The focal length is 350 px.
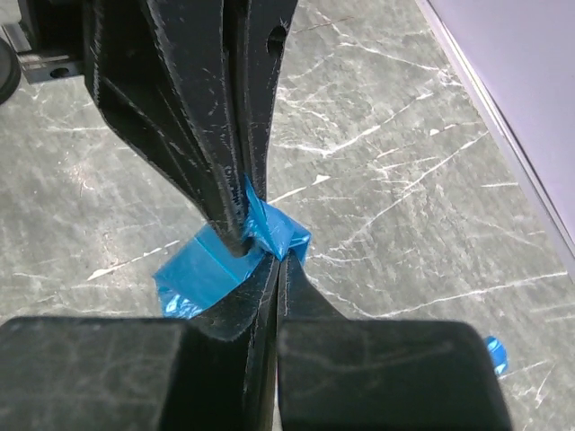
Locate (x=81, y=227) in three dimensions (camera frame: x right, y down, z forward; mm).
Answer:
(-257, 17, 424)

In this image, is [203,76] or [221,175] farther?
[221,175]

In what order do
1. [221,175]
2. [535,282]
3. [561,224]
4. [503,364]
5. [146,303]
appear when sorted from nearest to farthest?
1. [221,175]
2. [146,303]
3. [503,364]
4. [535,282]
5. [561,224]

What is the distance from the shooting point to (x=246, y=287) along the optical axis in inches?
3.98

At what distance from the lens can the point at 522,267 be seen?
1.683 ft

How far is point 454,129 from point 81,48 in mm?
534

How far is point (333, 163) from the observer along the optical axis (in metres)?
0.50

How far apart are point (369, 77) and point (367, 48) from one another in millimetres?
52

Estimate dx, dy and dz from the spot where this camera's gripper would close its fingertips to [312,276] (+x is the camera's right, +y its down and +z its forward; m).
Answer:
(0.029, 0.063, 0.309)

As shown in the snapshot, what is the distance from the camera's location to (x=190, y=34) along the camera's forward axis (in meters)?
0.09

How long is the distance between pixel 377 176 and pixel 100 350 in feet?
1.62

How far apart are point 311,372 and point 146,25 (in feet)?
0.35

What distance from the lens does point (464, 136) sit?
0.54 m

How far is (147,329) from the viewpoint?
3.3cm

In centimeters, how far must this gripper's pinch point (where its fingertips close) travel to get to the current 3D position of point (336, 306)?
32.9

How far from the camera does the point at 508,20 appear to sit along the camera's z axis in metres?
0.49

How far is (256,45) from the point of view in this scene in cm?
10.0

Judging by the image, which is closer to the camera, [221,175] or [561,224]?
[221,175]

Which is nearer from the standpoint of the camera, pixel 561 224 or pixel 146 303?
pixel 146 303

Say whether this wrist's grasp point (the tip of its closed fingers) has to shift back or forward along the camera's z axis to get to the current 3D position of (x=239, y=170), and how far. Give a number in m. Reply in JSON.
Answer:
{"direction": "back", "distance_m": 0.030}

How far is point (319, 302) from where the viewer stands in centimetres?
9.0

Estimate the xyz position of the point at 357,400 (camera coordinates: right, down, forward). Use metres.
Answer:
(0.005, 0.016, 0.029)

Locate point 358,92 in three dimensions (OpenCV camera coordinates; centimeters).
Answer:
(9.7, -18.2, 52.7)

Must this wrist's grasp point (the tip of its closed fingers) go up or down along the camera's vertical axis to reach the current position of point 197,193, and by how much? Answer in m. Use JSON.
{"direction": "up", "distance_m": 0.026}

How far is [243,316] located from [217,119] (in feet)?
0.19

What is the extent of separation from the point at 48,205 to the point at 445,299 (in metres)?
0.52

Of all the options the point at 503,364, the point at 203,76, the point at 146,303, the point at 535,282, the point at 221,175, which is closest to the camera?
the point at 203,76
